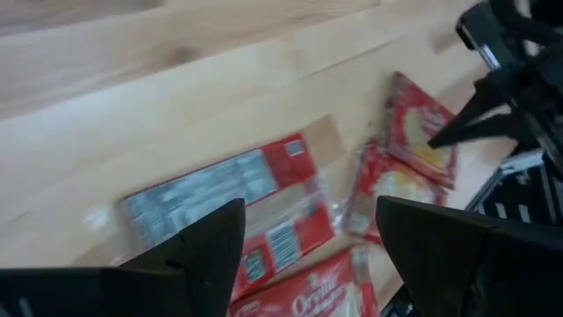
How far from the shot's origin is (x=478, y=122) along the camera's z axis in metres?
0.26

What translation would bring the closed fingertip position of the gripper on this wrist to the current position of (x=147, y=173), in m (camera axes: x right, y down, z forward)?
(-0.107, -0.010, 0.093)

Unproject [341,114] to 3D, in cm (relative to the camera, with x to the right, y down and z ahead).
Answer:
(6.6, -5.4, 32.5)

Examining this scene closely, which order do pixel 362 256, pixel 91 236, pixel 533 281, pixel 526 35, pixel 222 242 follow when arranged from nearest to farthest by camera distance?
pixel 533 281
pixel 222 242
pixel 91 236
pixel 526 35
pixel 362 256

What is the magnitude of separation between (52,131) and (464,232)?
214 mm

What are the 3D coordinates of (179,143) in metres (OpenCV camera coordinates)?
(-0.079, -0.014, 0.217)

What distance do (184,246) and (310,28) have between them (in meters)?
0.29

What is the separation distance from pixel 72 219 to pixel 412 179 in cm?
35.2

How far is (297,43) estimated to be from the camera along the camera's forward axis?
0.29m

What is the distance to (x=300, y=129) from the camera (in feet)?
0.94

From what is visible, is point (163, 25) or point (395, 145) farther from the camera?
point (395, 145)

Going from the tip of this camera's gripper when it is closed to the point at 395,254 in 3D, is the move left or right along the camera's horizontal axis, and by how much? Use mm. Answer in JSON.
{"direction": "right", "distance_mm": 25}

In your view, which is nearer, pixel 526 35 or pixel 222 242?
pixel 222 242

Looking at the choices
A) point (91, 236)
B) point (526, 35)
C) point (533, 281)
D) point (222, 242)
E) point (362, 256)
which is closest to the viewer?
point (533, 281)

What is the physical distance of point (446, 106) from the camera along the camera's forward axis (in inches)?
18.05

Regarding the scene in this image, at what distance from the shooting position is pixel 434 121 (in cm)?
39.7

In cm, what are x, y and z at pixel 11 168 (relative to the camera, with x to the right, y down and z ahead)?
(-15.5, 0.4, 16.1)

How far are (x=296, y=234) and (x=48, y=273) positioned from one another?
24.3 cm

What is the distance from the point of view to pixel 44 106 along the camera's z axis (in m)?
0.17

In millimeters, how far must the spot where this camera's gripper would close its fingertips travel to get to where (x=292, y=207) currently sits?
169

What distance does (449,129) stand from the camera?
278 mm

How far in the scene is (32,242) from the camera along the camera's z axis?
16.5 cm

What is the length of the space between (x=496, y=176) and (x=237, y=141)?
0.49 meters

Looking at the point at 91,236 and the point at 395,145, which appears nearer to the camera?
the point at 91,236

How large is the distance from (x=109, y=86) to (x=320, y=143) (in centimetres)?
19.5

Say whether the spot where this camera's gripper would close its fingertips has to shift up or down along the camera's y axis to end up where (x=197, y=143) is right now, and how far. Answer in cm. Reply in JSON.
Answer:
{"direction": "up", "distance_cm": 3.4}

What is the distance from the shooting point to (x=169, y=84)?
213 mm
